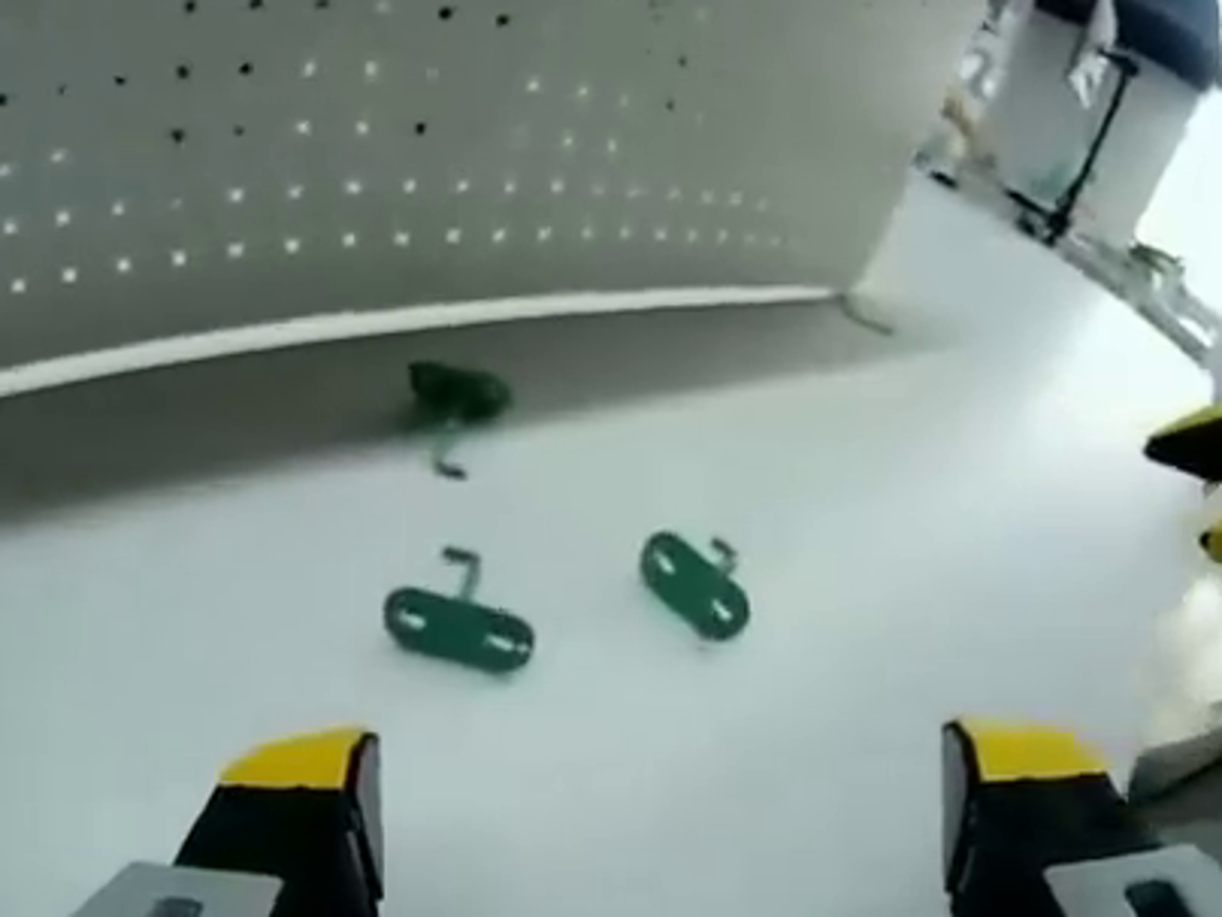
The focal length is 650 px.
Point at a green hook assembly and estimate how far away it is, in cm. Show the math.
Pixel: (694, 582)
Opposite edges: (654, 534), (746, 626)
Size in the image = √((746 − 654)² + (626 − 534)²) = 130 px
Physical size ≈ 4.4 cm
Distance from the camera = focal length × physical size ÷ size in the image = 650 × 4.4 ÷ 130 = 22.0 cm
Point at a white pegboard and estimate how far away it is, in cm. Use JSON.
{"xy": [204, 10], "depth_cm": 14.8}
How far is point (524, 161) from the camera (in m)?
0.279
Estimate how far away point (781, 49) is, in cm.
31.4
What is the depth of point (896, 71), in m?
0.378
